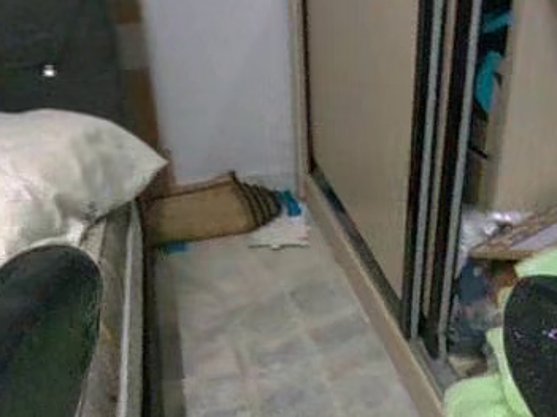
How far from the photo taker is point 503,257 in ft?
3.166

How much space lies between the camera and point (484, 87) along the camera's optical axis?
1068 mm

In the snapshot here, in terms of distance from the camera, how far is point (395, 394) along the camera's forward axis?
1.191 metres

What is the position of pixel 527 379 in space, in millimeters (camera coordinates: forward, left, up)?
(98, -38, -26)

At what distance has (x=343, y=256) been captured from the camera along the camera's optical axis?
154.7cm

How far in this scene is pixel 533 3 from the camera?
967 millimetres

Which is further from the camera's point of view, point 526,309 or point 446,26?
point 446,26

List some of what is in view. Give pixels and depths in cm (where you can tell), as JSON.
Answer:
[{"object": "open wardrobe", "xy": [449, 110], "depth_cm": 98.7}, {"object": "floor", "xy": [275, 411], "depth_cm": 117.1}, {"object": "overflowing sliding-door wardrobe", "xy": [386, 78]}]

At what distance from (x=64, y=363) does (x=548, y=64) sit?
1.047m

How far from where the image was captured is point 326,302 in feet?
4.790

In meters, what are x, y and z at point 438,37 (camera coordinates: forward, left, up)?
(0.983, -0.237, 0.253)

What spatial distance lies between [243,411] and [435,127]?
1.993 ft

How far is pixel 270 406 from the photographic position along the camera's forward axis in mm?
1180

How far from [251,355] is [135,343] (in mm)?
536

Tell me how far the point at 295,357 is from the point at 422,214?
1.348ft

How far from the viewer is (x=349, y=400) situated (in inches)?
46.62

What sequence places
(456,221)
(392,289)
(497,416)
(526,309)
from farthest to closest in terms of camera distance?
(392,289) → (456,221) → (497,416) → (526,309)

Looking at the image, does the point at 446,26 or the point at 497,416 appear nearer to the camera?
the point at 497,416
